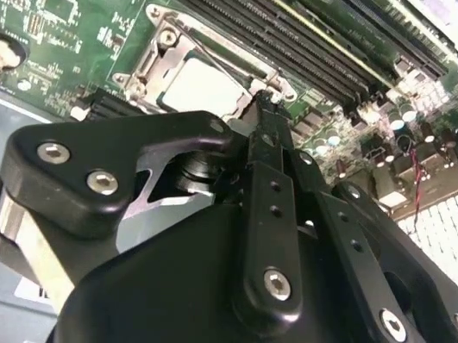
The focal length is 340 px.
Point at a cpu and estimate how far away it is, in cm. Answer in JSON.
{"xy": [200, 84], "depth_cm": 20.7}
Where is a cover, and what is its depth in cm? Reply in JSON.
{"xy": [161, 58], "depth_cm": 19.8}
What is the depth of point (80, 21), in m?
0.192
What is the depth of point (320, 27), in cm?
15.9
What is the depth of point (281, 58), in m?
0.193
